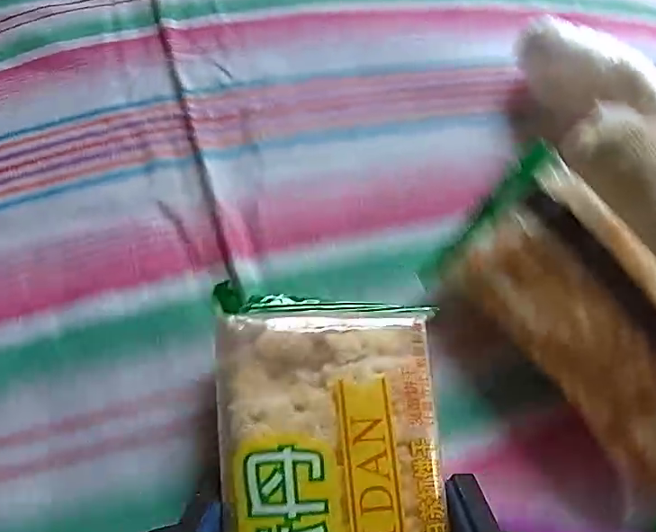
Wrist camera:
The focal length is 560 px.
Estimate the distance between the camera and the cracker packet at (x=329, y=503). Answer "not visible" if you can't see it. -> 98 mm
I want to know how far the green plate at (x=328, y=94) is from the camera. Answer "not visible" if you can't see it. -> not visible
From the camera, how far is pixel (x=533, y=410)? -> 144 mm
